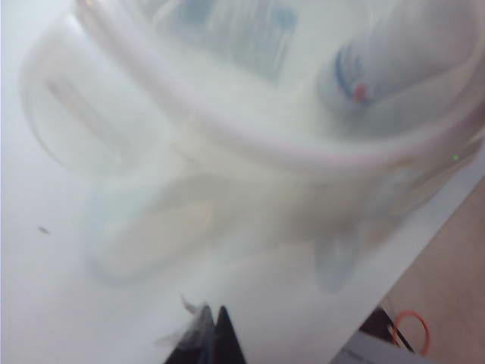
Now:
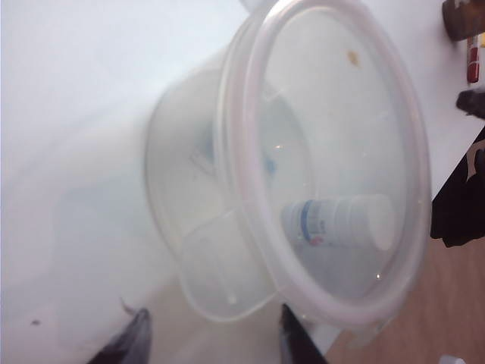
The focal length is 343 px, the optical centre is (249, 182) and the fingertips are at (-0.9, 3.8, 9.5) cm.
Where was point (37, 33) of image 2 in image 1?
out of view
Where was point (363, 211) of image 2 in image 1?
[401, 15]
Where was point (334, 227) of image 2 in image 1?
[372, 57]
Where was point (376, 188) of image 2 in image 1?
out of view
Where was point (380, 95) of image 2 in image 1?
out of view
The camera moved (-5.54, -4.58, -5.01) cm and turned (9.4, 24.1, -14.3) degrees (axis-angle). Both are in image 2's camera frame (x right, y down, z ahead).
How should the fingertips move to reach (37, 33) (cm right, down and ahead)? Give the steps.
In image 1: out of view, so can't triangulate
Depth ≈ 14.7 cm
Right of the camera = (x − centre x) × depth / focal length = (37 − 249) × 14.7 / 343 = -9.1 cm
Down from the camera = (y − centre y) × depth / focal length = (33 − 182) × 14.7 / 343 = -6.4 cm
From the fingertips = (right, down, depth) − fingertips = (-9.1, -6.4, 14.7) − (-0.9, 3.8, 9.5) = (-8.2, -10.2, 5.2) cm
Between the fingers? no
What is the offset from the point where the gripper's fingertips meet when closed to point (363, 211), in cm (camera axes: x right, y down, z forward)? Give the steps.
In image 1: (401, 15)
Lens distortion: small
Without the rotation = (401, 15) rotated by (-9.4, -24.1, 14.3) degrees = (269, 112)
Shift in y = 112 − 211 = -99 px
Pixels from centre = 112 − 182 = -70 px
Depth = (focal length × move down − pixels from centre × move ahead) / shift = (343 × (-4.58) − (-70) × (-5.01)) / (-99) = (-1570.94 − 350.7) / (-99) = -1921.64 / (-99) = 19.4 cm
Right of the camera = (x − centre x) × depth / focal length = (363 − 249) × 19.4 / 343 = 6.4 cm
Down from the camera = (y − centre y) × depth / focal length = (211 − 182) × 19.4 / 343 = 1.6 cm
From the fingertips = (right, down, depth) − fingertips = (6.4, 1.6, 19.4) − (-0.9, 3.8, 9.5) = (7.3, -2.2, 9.9) cm
Between the fingers? no
